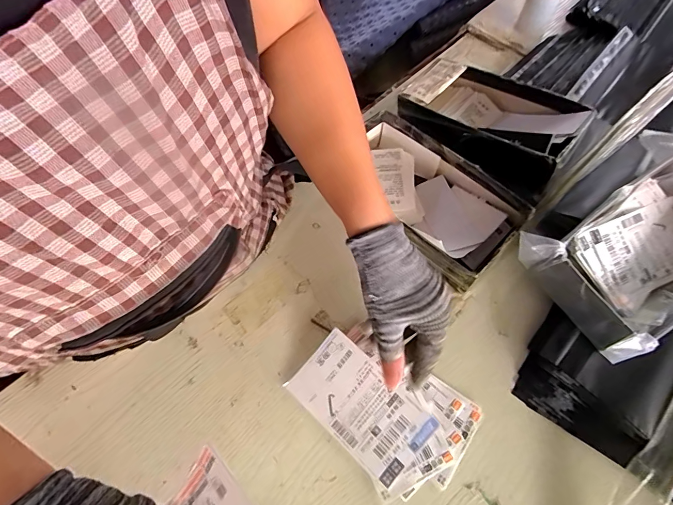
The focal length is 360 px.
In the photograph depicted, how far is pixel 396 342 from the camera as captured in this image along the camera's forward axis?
291 mm

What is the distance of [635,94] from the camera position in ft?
1.579

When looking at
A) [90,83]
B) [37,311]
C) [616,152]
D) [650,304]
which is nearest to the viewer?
[90,83]

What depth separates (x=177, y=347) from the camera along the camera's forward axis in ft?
1.259

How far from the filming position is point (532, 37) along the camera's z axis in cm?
55.7

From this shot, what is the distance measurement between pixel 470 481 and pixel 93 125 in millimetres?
378

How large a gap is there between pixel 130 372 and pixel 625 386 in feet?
1.543

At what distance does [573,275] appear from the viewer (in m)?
0.314

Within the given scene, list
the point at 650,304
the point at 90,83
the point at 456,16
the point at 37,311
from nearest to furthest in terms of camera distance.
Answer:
the point at 90,83 < the point at 37,311 < the point at 650,304 < the point at 456,16

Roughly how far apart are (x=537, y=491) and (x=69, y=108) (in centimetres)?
42.3

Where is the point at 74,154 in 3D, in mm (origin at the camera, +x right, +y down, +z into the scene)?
(-124, -47, 179)

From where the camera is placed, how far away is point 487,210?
409 millimetres

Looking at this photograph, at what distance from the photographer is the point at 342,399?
349 mm

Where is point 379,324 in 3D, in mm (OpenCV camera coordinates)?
(34, 56, 287)

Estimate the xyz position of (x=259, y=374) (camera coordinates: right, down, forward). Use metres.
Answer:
(-0.075, 0.120, 0.368)

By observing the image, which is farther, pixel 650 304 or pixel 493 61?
pixel 493 61

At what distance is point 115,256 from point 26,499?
0.146 m

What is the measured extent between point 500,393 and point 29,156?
390mm

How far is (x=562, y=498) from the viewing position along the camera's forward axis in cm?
30.3

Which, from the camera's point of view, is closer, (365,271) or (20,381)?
(365,271)

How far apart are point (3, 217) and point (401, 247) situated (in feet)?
0.766

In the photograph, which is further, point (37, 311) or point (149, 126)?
point (37, 311)

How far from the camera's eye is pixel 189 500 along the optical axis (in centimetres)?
21.8
